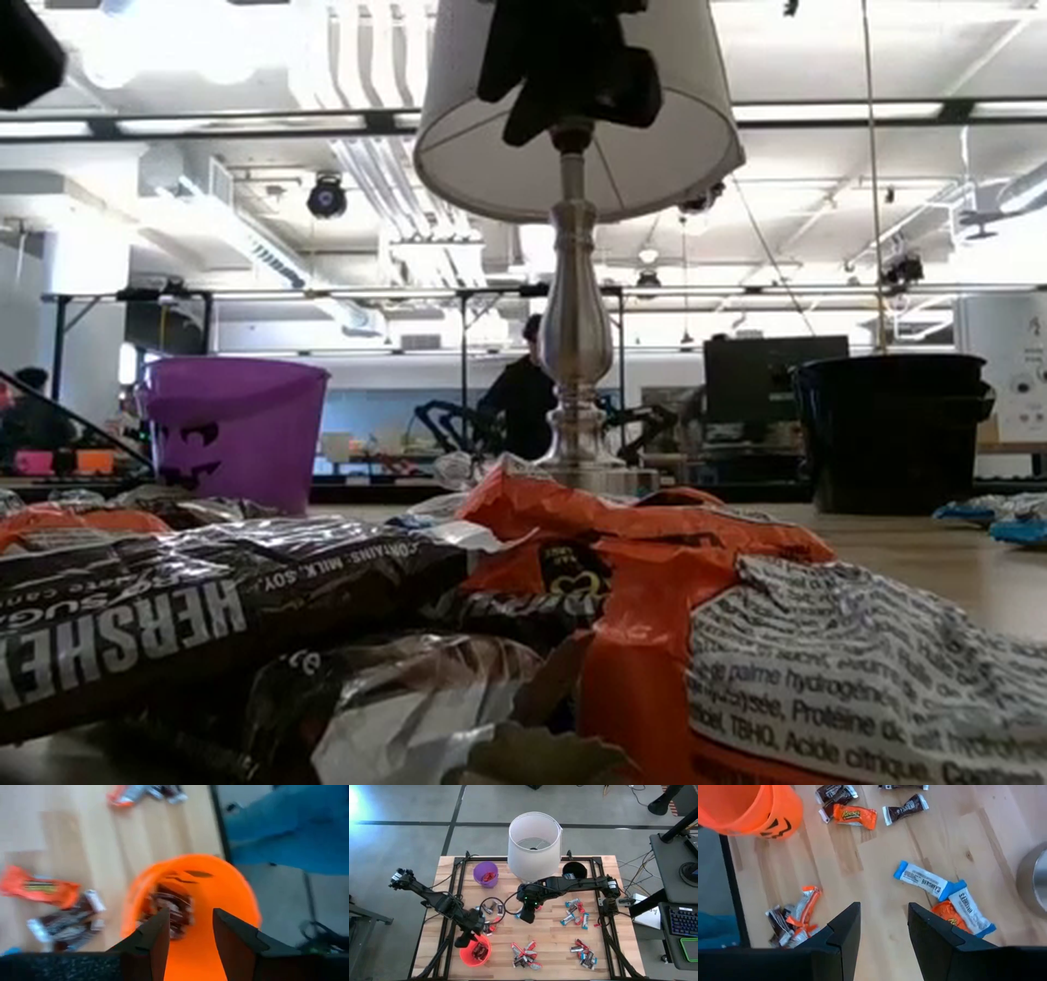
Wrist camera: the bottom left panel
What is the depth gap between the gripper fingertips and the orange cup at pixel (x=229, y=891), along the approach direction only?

about 10.9 cm

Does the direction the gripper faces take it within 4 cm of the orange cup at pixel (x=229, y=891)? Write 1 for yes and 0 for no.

0

